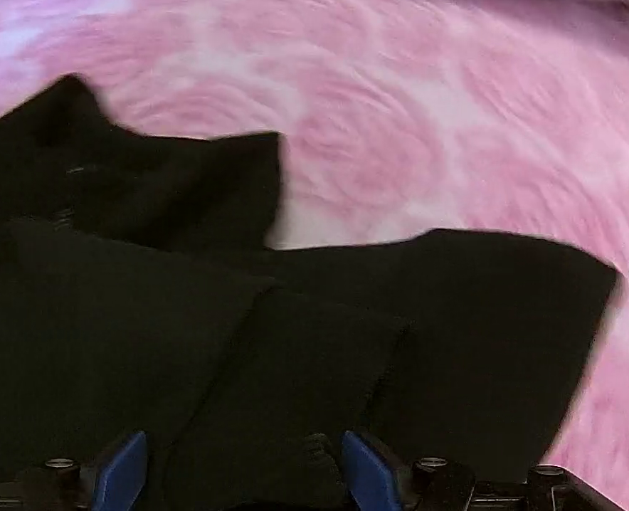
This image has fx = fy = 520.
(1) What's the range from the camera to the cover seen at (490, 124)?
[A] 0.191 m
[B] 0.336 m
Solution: [B] 0.336 m
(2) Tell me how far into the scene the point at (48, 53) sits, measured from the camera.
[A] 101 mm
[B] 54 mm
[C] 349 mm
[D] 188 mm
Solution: [C] 349 mm
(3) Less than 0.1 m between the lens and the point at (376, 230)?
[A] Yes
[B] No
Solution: [B] No
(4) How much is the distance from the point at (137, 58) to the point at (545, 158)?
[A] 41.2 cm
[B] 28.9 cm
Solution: [B] 28.9 cm
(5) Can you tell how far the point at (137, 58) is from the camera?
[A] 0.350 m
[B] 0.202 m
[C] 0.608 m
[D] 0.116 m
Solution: [A] 0.350 m
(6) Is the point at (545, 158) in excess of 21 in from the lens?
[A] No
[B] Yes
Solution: [A] No
